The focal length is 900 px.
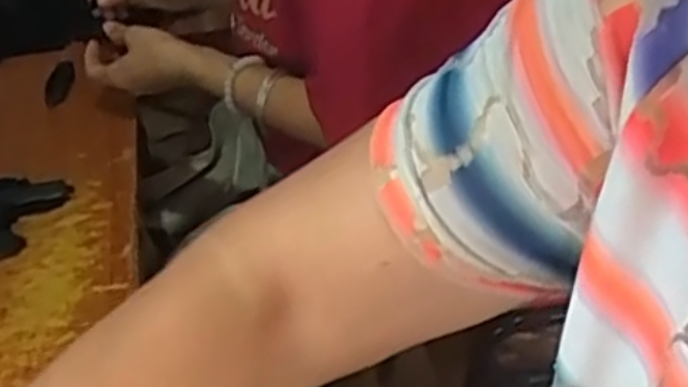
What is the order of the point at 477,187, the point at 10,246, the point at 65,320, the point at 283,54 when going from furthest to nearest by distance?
the point at 283,54 > the point at 10,246 > the point at 65,320 > the point at 477,187

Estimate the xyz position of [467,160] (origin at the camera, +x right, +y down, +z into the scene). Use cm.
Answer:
(4.0, -1.1, 29.4)

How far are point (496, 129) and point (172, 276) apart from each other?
15.1 cm

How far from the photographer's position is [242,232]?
14.34 inches

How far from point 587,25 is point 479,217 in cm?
7.1

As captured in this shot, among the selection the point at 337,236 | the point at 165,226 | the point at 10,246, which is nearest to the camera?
the point at 337,236

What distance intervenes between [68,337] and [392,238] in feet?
1.171

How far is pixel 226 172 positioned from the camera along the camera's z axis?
0.981 metres

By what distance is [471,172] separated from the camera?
293 mm

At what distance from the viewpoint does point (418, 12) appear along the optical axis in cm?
66.7

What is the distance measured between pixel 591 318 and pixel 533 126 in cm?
6.1

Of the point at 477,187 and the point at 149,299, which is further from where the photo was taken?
the point at 149,299

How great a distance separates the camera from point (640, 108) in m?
0.246

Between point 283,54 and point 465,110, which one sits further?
point 283,54

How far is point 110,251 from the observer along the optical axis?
67.1cm

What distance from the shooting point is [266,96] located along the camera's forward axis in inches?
29.56

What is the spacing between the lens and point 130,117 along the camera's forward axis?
851 millimetres

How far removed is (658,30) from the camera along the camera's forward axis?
24.1cm

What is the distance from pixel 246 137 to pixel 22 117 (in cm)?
23.8

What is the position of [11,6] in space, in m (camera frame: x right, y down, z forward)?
(-0.430, -0.242, 1.148)

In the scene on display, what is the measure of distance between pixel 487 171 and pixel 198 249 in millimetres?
135

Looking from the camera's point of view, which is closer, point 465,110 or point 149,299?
point 465,110

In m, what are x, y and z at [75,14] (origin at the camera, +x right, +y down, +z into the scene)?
(-0.354, -0.236, 1.171)
